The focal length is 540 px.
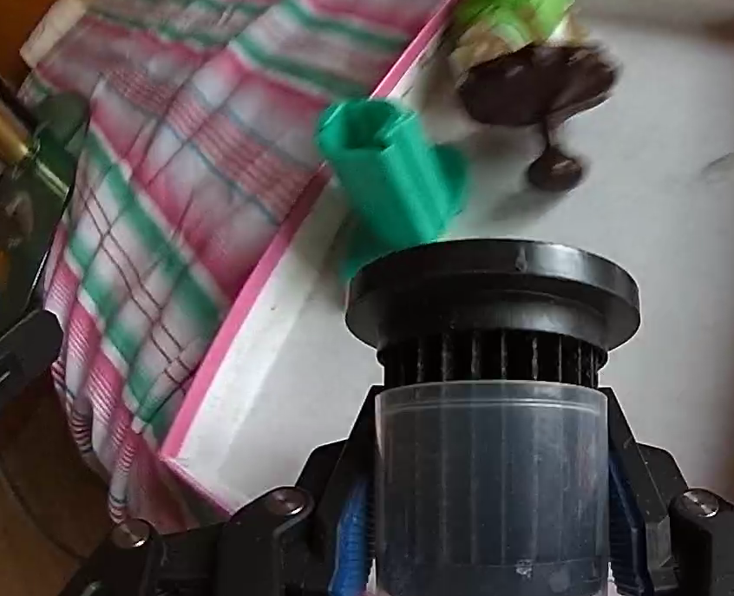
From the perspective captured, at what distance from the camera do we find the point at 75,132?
41.7 cm

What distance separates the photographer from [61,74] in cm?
54.3

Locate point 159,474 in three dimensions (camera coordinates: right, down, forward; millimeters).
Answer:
(-91, 74, 206)

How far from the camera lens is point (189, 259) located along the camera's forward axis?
0.25 metres

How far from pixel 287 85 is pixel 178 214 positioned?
0.340ft

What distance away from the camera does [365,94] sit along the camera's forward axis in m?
0.27

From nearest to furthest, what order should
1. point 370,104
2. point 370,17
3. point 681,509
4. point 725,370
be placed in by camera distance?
1. point 681,509
2. point 725,370
3. point 370,104
4. point 370,17

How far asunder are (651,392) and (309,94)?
244mm

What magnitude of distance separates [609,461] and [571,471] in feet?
0.05

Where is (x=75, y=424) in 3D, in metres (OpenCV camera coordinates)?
(-0.161, 0.069, 0.253)

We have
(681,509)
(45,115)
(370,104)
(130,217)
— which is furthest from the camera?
(45,115)

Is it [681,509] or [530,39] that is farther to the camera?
[530,39]

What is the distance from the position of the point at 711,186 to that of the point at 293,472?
188mm

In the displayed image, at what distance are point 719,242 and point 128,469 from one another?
0.849 ft

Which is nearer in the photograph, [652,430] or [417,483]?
[417,483]

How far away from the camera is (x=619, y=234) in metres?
0.17

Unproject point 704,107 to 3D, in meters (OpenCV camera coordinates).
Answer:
(0.142, -0.083, 0.185)

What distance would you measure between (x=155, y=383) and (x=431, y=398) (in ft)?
0.56

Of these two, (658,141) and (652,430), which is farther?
(658,141)

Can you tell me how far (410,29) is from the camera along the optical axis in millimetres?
293

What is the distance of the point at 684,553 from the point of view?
0.213ft

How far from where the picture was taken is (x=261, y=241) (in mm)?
240

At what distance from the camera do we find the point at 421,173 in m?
0.17
